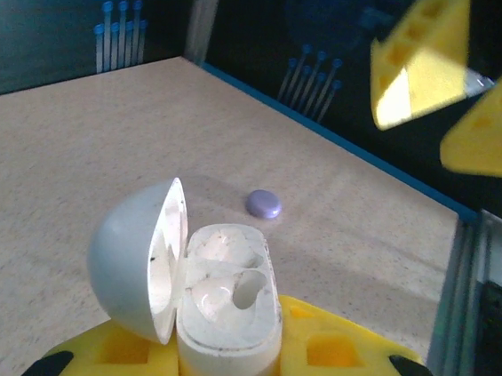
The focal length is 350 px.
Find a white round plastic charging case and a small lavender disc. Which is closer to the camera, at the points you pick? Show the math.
White round plastic charging case: pixel (225, 317), depth: about 6.4 cm
Small lavender disc: pixel (262, 204), depth: about 48.7 cm
Compare the depths: 6.4 < 48.7
Answer: white round plastic charging case
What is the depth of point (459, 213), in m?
0.659
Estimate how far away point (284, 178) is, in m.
0.582
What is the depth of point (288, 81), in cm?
78.9
